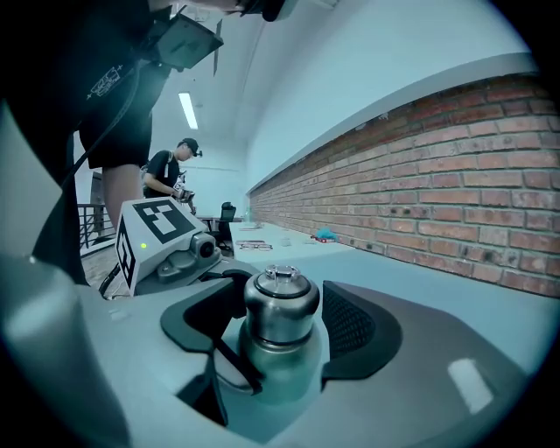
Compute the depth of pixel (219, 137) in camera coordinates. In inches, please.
129.1 in
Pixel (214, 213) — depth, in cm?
339.0 cm
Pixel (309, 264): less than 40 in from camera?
yes
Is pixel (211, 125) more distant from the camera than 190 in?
no
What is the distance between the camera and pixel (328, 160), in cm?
81.2 cm
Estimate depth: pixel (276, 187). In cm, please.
174.4 cm
